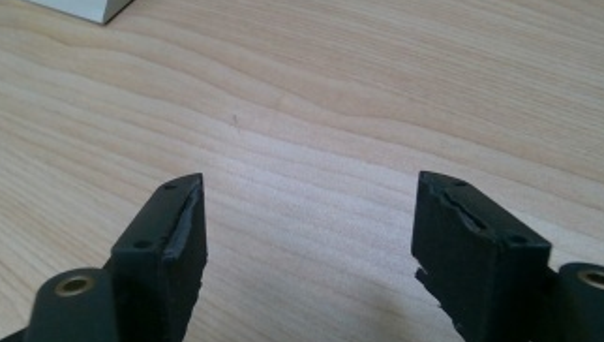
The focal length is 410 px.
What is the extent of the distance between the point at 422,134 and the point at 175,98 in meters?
0.098

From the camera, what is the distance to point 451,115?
15.9cm

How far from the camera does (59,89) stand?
0.547ft

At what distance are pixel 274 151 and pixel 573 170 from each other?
0.341 ft

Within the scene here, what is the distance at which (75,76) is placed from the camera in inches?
6.73

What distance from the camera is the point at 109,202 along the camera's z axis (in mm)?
138

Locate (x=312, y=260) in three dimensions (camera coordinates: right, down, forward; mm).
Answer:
(3, 28, 127)

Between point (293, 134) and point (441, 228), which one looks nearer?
point (441, 228)

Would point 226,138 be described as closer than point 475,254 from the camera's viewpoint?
No

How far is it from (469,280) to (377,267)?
0.052 m

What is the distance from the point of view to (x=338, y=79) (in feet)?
0.556

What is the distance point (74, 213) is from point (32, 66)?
0.276 ft

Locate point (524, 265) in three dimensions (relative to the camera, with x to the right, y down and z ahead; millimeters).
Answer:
(36, 15, 68)

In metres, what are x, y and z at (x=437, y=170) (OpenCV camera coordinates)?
(0.047, 0.000, 0.146)

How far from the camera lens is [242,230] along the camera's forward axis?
132 mm

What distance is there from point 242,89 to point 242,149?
31mm

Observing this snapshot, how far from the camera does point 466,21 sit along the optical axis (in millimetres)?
190

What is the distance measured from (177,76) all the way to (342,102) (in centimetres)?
7.1

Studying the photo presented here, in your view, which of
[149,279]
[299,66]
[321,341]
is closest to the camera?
[149,279]

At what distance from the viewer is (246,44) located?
0.182m

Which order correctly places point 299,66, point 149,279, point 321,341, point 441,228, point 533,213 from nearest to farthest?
point 149,279
point 441,228
point 321,341
point 533,213
point 299,66

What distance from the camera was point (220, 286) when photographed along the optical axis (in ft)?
0.400

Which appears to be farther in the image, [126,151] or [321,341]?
[126,151]
